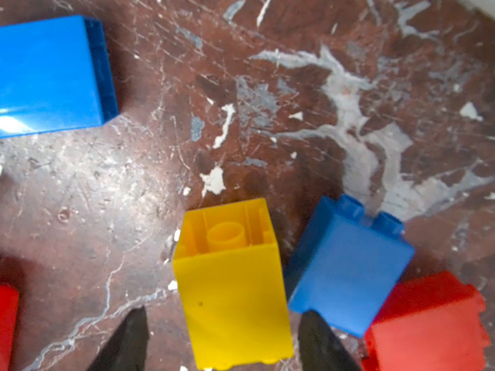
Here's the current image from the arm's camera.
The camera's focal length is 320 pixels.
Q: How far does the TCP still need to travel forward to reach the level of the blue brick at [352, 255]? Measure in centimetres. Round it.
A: 2 cm.
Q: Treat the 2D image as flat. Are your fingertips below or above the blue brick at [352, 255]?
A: Below.
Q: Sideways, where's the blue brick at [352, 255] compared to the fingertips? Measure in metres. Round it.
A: 0.04 m to the right.
